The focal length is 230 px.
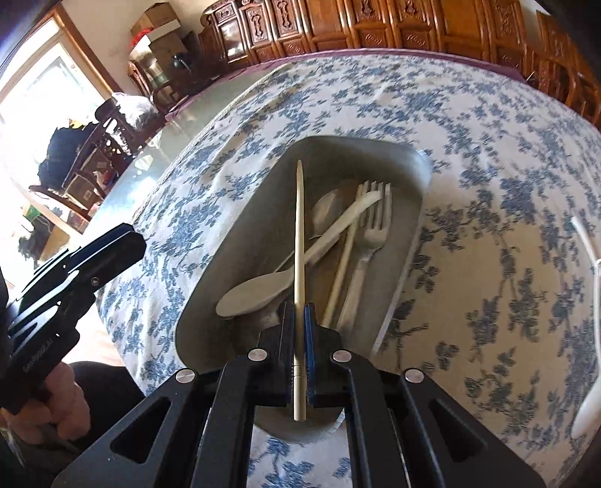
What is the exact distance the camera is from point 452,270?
0.148 m

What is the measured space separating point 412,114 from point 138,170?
65.2cm

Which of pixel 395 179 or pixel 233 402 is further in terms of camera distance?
pixel 395 179

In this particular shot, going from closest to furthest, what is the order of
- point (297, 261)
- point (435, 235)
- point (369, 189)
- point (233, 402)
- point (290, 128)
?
point (233, 402) → point (297, 261) → point (435, 235) → point (369, 189) → point (290, 128)

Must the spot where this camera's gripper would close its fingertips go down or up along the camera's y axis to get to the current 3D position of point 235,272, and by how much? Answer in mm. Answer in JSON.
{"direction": "up", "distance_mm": 22}

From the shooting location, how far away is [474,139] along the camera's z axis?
19.6 cm

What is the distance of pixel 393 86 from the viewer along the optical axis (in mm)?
299

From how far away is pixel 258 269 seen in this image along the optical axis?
19.8 cm

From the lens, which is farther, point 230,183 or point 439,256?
point 230,183

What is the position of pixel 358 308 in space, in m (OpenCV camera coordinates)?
(0.043, 0.039, 0.160)

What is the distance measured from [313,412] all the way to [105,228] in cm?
57.3

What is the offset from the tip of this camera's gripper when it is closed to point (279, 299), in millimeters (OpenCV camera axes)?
(-16, -1, 43)

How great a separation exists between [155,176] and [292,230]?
1.279 ft

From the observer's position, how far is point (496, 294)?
0.413ft

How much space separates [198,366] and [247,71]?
1.559 meters

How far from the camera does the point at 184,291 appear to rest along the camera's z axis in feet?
0.728

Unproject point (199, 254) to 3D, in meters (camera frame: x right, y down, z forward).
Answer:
(-0.111, 0.001, 0.241)

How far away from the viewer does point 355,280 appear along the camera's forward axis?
164mm

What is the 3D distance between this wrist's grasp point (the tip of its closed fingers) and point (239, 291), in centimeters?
6.3

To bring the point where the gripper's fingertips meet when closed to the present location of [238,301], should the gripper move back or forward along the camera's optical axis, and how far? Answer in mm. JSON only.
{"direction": "forward", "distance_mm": 36}

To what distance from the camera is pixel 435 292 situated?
0.146m

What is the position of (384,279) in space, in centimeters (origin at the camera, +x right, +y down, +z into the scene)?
(6.3, 1.9, 16.4)

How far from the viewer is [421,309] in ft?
0.474

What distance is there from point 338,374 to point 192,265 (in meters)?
0.208

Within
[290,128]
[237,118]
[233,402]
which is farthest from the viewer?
[237,118]

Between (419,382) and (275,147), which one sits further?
(275,147)

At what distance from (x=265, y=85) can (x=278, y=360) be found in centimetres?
59.8
